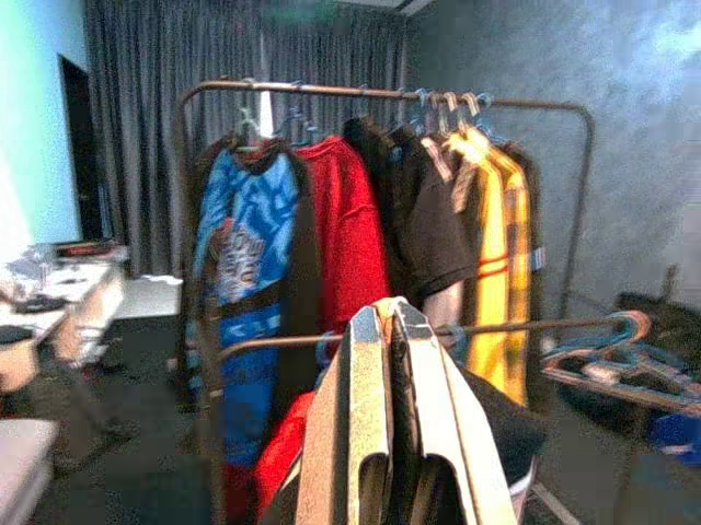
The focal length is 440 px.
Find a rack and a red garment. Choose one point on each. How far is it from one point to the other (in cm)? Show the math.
Rack: pixel (183, 163), depth ~ 84.8 cm
Red garment: pixel (348, 232), depth ~ 78.9 cm
Difference in the image plane ~ 34.9 cm
Depth difference = 84.8 - 78.9 = 5.9 cm
Total distance = sqrt(difference in the image plane**2 + depth difference**2) = sqrt(34.9**2 + 5.9**2) = 35.4 cm
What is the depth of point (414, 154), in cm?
80.6
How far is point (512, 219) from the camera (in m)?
0.827
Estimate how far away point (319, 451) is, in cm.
7.1
